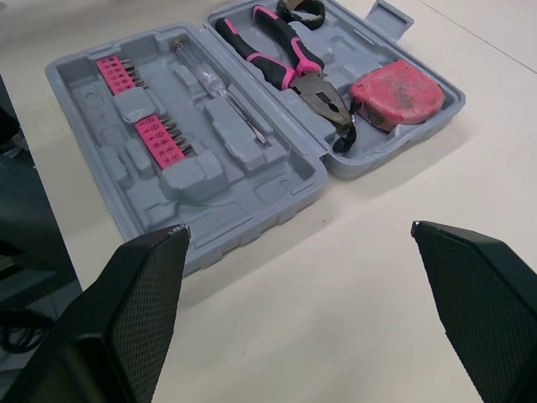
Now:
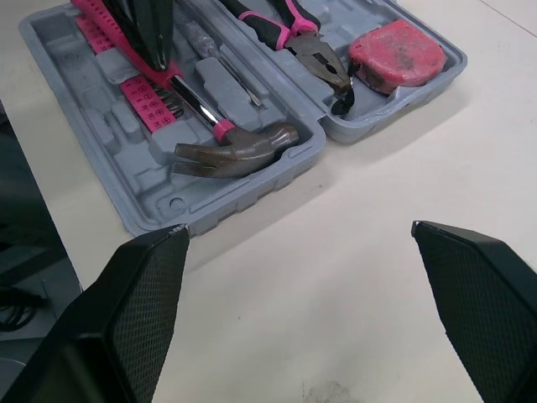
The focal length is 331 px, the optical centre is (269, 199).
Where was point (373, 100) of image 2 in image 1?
[374, 137]
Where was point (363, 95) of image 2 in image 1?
[365, 132]
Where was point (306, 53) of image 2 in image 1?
[310, 92]
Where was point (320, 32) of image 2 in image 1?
[323, 71]
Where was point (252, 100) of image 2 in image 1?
[257, 137]
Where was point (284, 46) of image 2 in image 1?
[289, 86]
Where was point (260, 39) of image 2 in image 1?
[266, 80]
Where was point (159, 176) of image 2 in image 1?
[167, 211]
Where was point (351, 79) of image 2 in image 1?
[353, 117]
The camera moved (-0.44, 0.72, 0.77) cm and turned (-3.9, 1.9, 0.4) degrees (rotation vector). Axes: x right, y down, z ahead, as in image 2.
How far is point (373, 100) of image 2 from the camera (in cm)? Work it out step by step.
In image 1: (374, 137)
Lens distortion: small
With the camera's turn undone = (374, 137) rotated by (3.9, -1.9, -0.4) degrees = (363, 113)
Parallax in y = 113 − 100 = 13 px
Pixels from centre = 113 − 199 = -86 px
Depth = (focal length × move down − pixels from centre × move ahead) / parallax = (331 × 0.72 − (-86) × 0.77) / 13 = (238.32 − (-66.22)) / 13 = 304.54 / 13 = 23.4 cm
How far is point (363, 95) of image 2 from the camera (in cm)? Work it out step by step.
In image 1: (365, 132)
Lens distortion: small
With the camera's turn undone = (365, 132) rotated by (3.9, -1.9, -0.4) degrees = (354, 108)
Parallax in y = 108 − 95 = 13 px
Pixels from centre = 108 − 199 = -91 px
Depth = (focal length × move down − pixels from centre × move ahead) / parallax = (331 × 0.72 − (-91) × 0.77) / 13 = (238.32 − (-70.07)) / 13 = 308.39 / 13 = 23.7 cm
